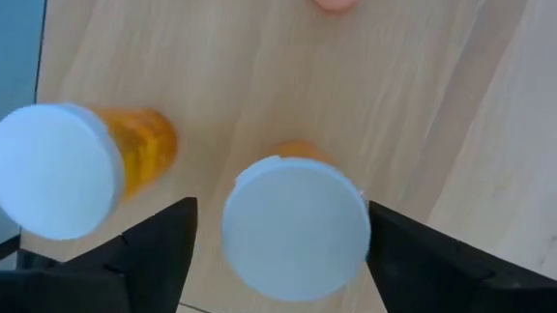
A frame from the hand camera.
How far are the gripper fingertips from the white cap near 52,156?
7.5 cm
